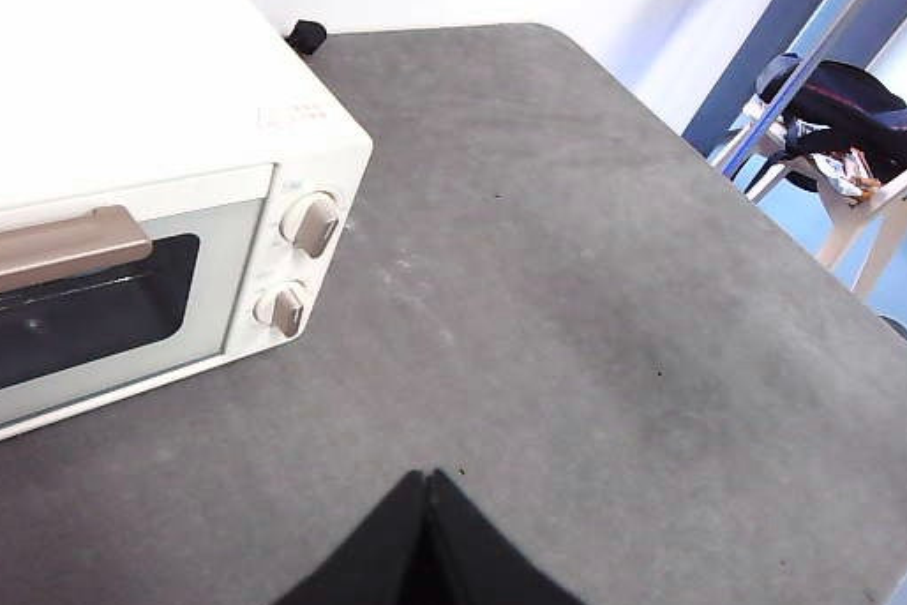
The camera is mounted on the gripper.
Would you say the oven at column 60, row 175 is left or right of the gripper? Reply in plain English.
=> To line up with the oven at column 60, row 175, the gripper must shift left.
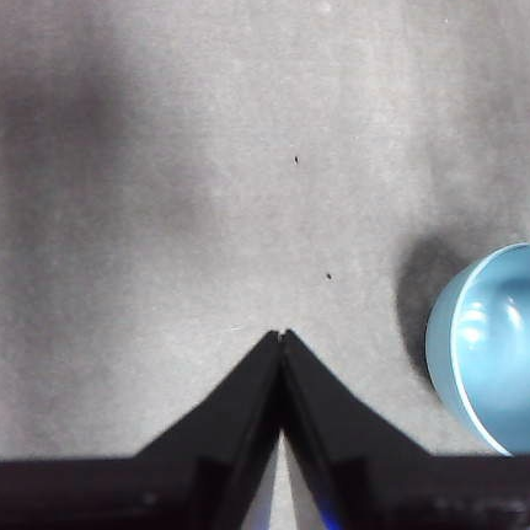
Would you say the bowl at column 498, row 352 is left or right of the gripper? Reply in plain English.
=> To line up with the bowl at column 498, row 352, the gripper must shift right.
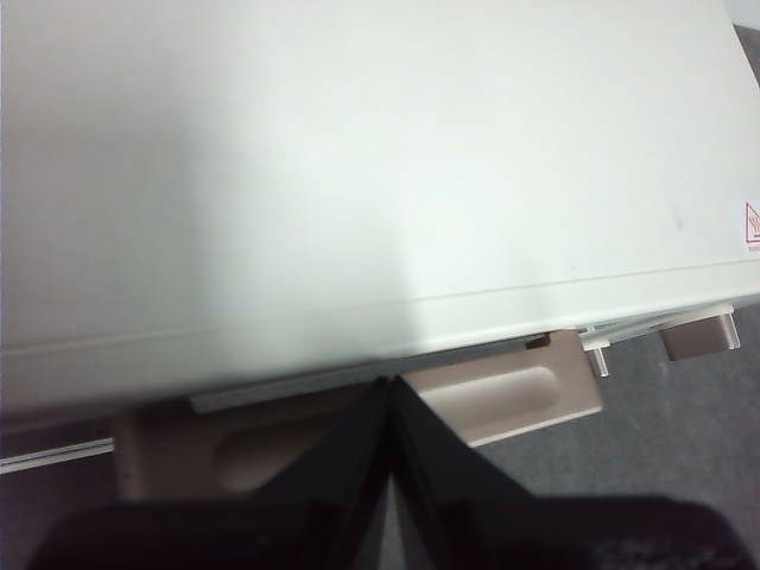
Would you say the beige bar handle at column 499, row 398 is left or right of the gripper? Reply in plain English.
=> To line up with the beige bar handle at column 499, row 398, the gripper must shift right.
